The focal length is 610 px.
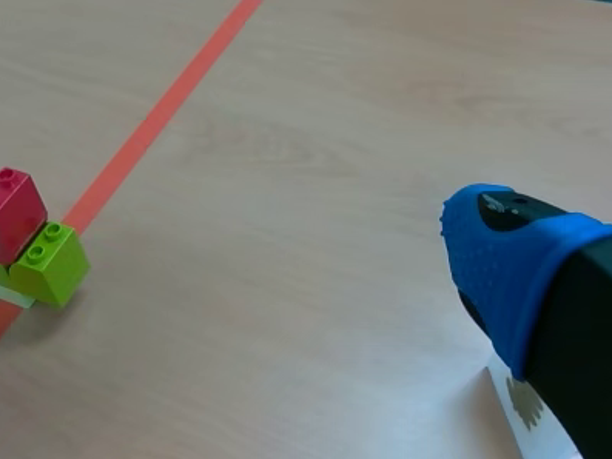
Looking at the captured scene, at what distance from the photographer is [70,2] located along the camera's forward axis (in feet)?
1.90

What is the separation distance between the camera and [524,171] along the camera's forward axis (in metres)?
0.45

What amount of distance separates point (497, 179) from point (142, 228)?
0.25 metres

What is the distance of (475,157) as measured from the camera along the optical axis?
455mm

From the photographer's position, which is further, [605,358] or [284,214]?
[284,214]

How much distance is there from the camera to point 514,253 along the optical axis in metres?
0.10

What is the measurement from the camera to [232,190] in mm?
431

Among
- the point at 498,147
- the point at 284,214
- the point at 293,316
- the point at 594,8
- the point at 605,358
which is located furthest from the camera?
the point at 594,8

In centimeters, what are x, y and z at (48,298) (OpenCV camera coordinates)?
(-15.0, 4.0, 34.2)

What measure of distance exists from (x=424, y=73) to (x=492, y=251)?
439 millimetres

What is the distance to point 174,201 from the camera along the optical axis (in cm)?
42.3

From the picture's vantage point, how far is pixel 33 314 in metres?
0.36

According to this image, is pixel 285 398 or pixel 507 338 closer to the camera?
pixel 507 338

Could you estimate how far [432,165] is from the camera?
0.45 m

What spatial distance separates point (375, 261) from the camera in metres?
0.40

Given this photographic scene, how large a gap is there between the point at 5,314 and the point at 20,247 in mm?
67

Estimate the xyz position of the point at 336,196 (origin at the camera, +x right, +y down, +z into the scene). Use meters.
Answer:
(0.021, -0.024, 0.430)

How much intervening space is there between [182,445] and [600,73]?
441 millimetres

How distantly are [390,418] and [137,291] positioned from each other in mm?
169

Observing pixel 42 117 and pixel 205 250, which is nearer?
pixel 205 250

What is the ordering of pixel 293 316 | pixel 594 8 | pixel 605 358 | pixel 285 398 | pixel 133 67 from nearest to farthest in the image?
1. pixel 605 358
2. pixel 285 398
3. pixel 293 316
4. pixel 133 67
5. pixel 594 8

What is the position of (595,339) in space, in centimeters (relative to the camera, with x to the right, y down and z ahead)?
(3.8, 1.5, 8.4)

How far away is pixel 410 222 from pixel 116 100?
0.26 metres
